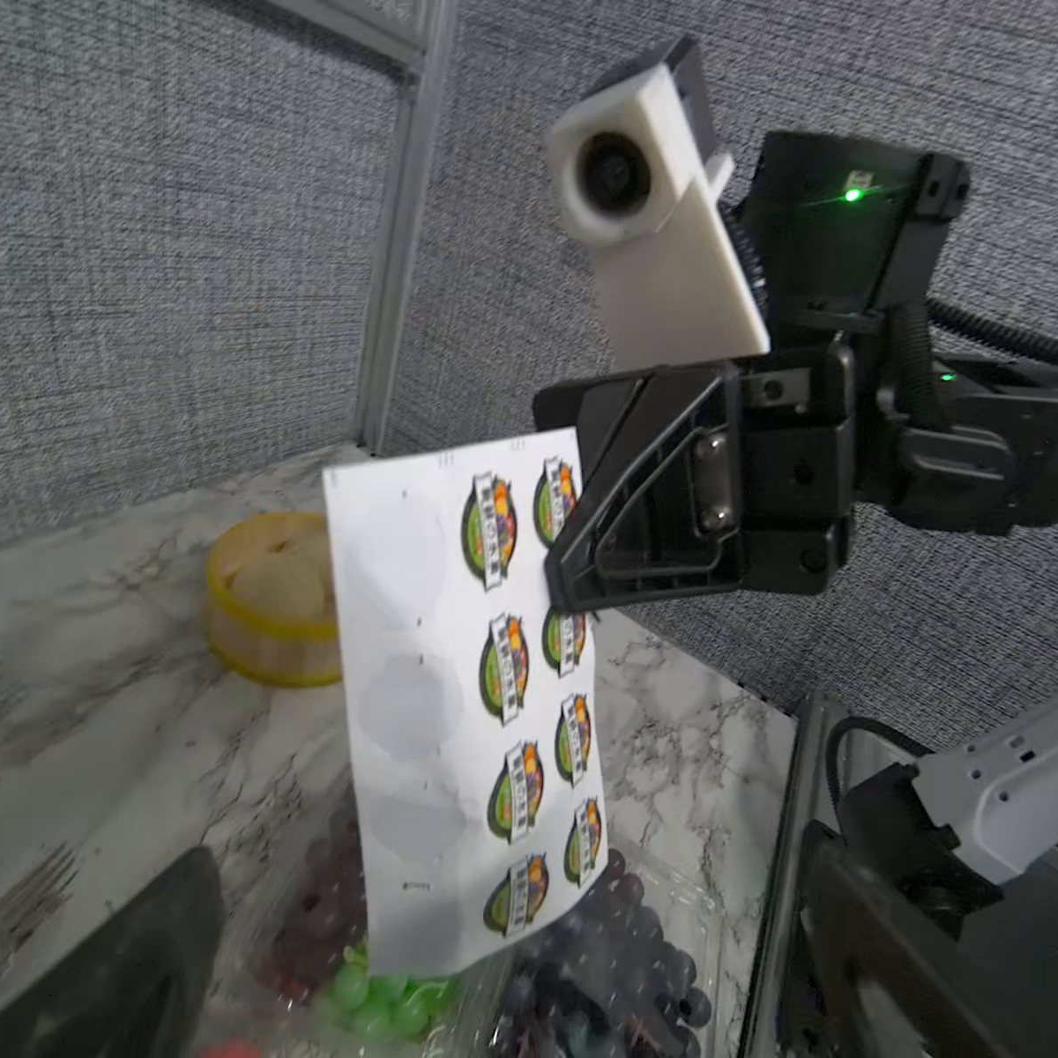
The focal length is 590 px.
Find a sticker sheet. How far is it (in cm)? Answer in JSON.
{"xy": [468, 670], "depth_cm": 11.3}
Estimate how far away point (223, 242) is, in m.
0.594
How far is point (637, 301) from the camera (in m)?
0.174
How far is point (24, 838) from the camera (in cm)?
35.4
